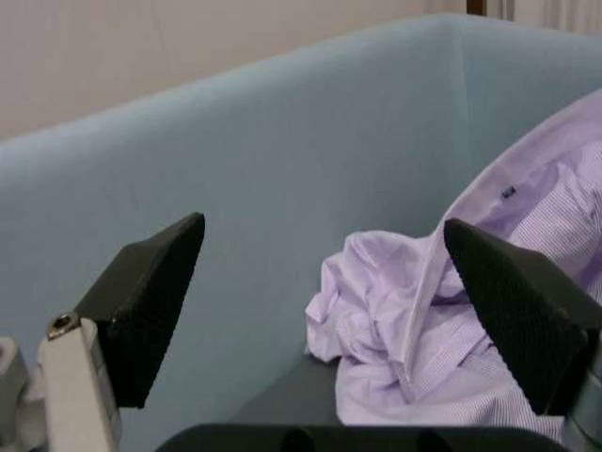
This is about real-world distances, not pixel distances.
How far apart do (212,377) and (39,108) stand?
411 mm

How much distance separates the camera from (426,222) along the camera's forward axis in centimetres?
72.4

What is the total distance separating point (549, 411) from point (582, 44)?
623 mm

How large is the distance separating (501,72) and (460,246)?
645mm

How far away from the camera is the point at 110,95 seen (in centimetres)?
51.3

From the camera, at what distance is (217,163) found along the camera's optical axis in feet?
1.451

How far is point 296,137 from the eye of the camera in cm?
50.5

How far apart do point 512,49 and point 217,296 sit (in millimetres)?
637

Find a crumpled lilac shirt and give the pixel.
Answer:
[414,358]

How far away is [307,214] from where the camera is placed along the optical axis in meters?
0.537

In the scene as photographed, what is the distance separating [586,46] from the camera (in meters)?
0.483

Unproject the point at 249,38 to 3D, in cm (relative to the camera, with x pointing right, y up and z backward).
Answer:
(-9.8, 28.8, -61.7)

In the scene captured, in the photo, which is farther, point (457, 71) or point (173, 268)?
point (457, 71)

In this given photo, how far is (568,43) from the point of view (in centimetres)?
50.4

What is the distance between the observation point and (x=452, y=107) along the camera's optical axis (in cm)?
70.3

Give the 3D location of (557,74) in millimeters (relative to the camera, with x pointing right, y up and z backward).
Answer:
(448, 197, -521)

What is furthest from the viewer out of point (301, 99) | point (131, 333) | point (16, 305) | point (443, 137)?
point (443, 137)

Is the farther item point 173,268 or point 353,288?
point 353,288
